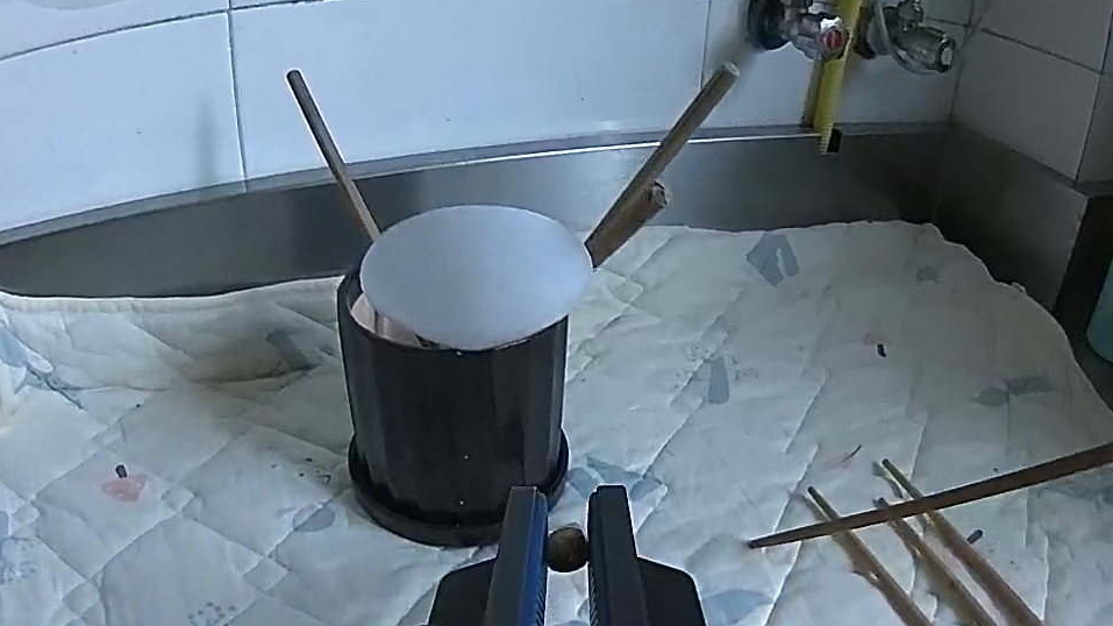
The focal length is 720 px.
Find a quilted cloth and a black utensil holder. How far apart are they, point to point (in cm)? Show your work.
Quilted cloth: pixel (142, 521), depth ≈ 31.3 cm
Black utensil holder: pixel (446, 427), depth ≈ 30.0 cm
Difference across the image ≈ 17.9 cm
Depth difference = 31.3 - 30.0 = 1.3 cm
Straight-line distance = √(difference across the image² + depth difference²) = √(17.9² + 1.3²) = 17.9 cm
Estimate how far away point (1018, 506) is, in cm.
35.3
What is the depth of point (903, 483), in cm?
36.9
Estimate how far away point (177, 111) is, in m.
0.374
